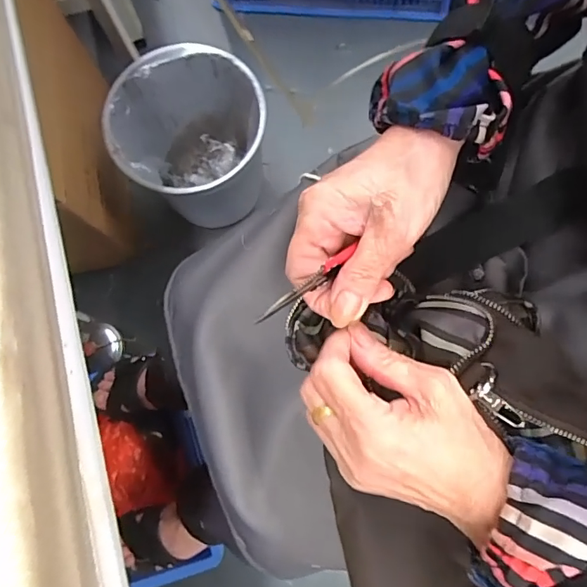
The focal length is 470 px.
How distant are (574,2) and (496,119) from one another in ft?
0.304

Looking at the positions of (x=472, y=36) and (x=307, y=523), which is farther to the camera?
(x=307, y=523)

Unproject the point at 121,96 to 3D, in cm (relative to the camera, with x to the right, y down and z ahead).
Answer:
(-26.7, -30.6, 73.1)

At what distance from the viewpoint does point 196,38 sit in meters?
1.026

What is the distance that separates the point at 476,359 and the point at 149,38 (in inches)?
42.22

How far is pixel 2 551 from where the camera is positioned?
213 millimetres

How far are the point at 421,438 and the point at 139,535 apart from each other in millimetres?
590

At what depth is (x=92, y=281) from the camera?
92.6cm

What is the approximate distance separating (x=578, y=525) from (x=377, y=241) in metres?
0.143

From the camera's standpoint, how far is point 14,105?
0.317 meters

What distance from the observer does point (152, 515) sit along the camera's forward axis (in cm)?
68.0

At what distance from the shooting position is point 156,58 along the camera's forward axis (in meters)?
0.722

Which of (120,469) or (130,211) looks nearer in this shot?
(120,469)

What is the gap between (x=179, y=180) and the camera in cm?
93.1

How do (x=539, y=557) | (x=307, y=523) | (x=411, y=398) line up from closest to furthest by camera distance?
1. (x=539, y=557)
2. (x=411, y=398)
3. (x=307, y=523)

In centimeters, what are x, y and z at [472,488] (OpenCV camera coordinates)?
(8.1, 8.8, 21.4)

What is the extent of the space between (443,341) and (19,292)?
238 millimetres

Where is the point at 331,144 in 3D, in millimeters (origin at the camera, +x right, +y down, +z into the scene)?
(76, -293, 928)

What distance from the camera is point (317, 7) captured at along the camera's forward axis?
3.053 feet

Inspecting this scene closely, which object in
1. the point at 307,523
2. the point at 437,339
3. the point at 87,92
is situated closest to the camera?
the point at 437,339

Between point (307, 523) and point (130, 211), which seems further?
point (130, 211)

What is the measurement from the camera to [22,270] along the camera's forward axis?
0.888ft

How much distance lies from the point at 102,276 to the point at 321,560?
74.8 centimetres
